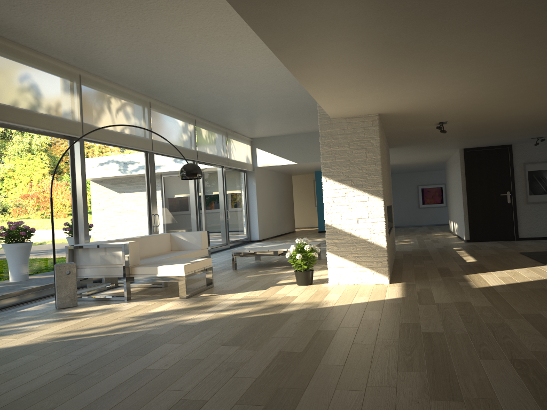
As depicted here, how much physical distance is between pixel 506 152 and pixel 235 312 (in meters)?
7.61

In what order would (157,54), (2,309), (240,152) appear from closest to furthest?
(2,309) → (157,54) → (240,152)

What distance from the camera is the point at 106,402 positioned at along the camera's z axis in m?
2.40

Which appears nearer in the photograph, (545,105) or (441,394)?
(441,394)

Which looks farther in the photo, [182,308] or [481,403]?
[182,308]

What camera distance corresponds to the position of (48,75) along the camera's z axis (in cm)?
602

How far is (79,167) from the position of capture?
655cm

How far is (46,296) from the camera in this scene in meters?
5.90

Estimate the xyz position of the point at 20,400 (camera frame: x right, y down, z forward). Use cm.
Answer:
(-134, 107, 251)

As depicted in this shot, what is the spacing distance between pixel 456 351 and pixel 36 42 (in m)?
5.47

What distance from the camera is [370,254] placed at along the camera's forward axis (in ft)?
17.8

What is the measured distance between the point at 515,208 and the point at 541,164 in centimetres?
100

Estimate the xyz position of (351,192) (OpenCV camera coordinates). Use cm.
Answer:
(91, -7, 550)

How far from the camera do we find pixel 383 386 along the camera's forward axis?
240 cm

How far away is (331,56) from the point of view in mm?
3252

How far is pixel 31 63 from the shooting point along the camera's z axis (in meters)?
5.75

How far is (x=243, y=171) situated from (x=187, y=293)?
8745mm

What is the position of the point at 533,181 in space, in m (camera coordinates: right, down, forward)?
(5.21, -0.34, 9.49)

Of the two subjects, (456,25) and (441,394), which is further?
(456,25)

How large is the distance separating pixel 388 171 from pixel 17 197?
17.2ft

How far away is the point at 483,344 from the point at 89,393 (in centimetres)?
236

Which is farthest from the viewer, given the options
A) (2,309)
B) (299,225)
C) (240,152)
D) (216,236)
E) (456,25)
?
(299,225)

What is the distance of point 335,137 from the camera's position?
5555 mm
